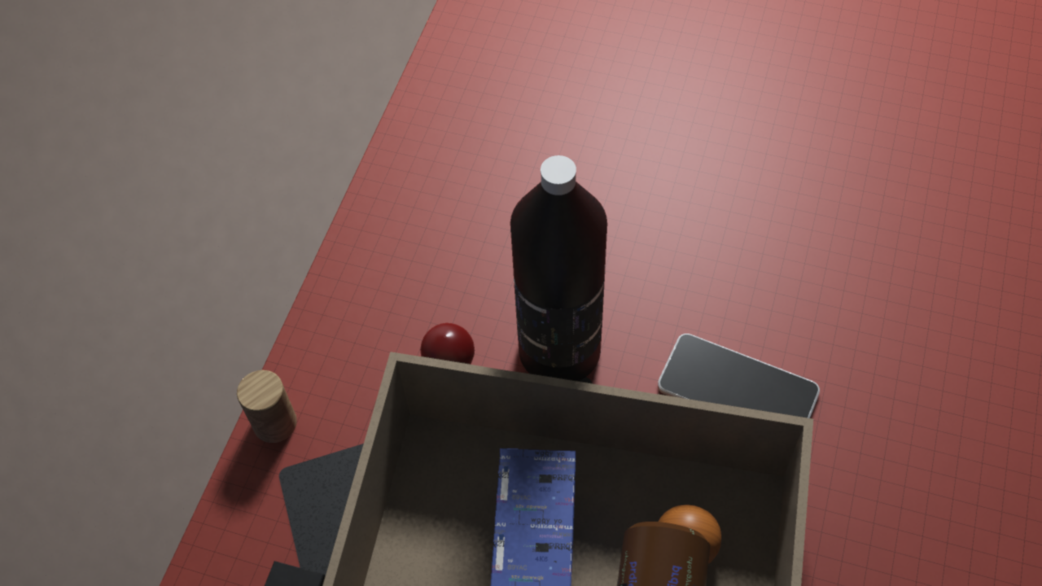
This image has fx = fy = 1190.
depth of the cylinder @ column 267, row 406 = 116.4 cm.
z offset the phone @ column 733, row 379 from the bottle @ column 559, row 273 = 17.2 cm.
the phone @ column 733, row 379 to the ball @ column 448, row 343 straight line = 29.9 cm.
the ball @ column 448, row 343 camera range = 121.7 cm.
